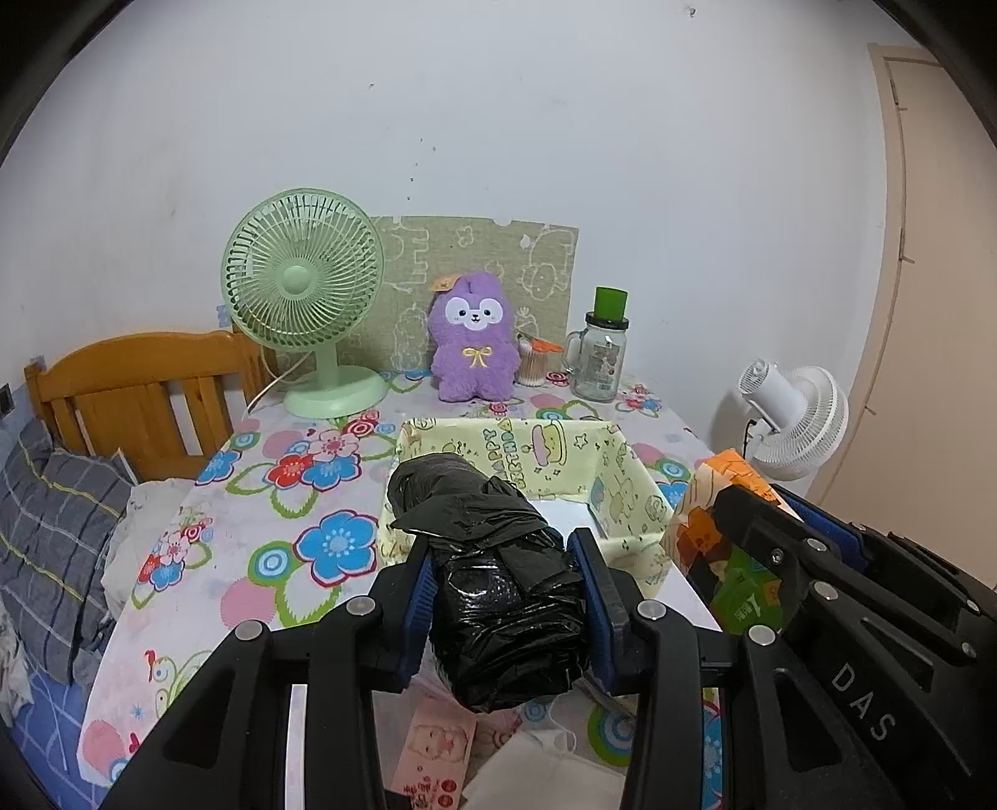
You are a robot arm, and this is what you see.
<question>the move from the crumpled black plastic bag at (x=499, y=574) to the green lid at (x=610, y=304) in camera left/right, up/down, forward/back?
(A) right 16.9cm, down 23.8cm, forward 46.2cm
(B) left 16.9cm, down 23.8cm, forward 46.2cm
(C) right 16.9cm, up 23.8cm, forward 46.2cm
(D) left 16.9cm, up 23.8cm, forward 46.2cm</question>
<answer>C</answer>
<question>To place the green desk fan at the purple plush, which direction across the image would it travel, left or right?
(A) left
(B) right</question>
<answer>B</answer>
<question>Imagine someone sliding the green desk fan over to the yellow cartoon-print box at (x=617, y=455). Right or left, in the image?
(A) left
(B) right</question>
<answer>B</answer>
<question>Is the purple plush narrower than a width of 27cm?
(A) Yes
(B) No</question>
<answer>A</answer>
